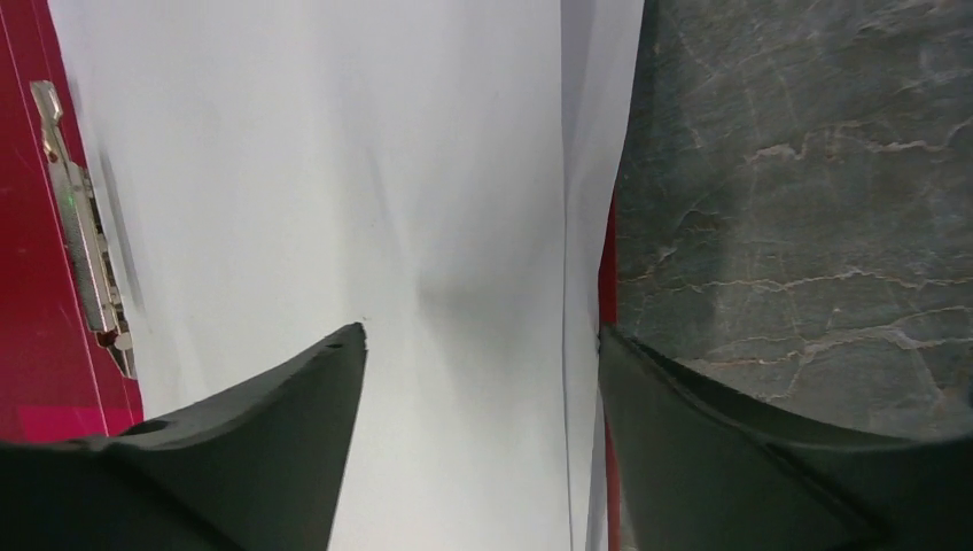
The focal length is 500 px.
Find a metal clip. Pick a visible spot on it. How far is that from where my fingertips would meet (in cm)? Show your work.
Where the fingertips would meet: pixel (480, 334), depth: about 14.9 cm
Metal clip: pixel (86, 243), depth: about 20.3 cm
Ahead = object depth - fingertip depth = 20.3 - 14.9 = 5.4 cm
Right of the fingertips: about -16.3 cm
Down from the fingertips: about -3.1 cm
Straight-line distance = sqrt(ahead^2 + right^2 + down^2) = sqrt(5.4^2 + (-16.3)^2 + (-3.1)^2) = 17.4 cm
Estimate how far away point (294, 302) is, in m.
0.20
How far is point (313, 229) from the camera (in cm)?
19.3
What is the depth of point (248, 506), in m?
0.08
